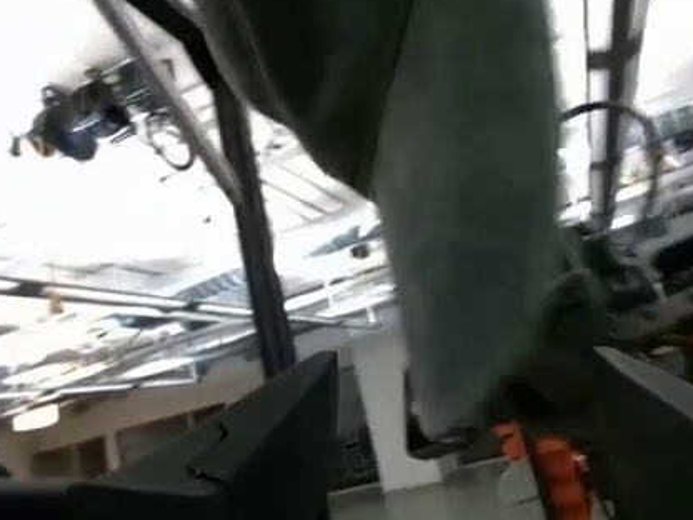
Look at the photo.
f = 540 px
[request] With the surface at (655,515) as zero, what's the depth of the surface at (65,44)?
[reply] Around 243.5 cm deeper.
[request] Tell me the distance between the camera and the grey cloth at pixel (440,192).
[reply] 14.3 cm or so.
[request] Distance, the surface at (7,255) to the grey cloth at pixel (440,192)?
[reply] Around 431.3 cm.
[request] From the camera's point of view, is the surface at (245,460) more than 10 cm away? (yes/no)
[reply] No.
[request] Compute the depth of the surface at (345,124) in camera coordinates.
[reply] Somewhere near 15.9 cm.
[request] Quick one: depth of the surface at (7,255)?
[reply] Somewhere near 381.7 cm.
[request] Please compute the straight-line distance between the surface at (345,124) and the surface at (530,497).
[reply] Roughly 277.5 cm.
